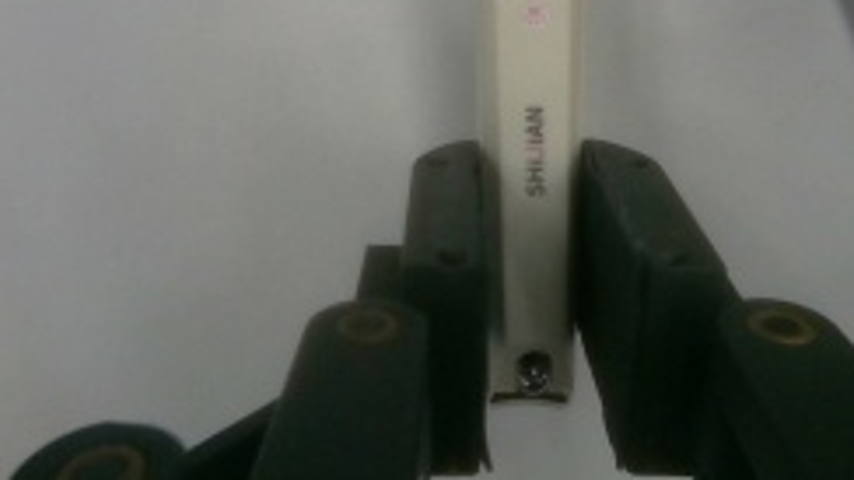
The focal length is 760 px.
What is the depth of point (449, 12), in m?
0.132
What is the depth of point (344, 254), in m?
0.129
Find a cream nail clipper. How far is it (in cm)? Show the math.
Location: (530, 29)
Opposite edges: (481, 143), (579, 143)
Size in the image = 579 - 481 = 98 px
Physical size ~ 1.1 cm
Distance from the camera = focal length * physical size / size in the image = 760 * 1.1 / 98 = 8.5 cm
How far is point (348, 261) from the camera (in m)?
0.129
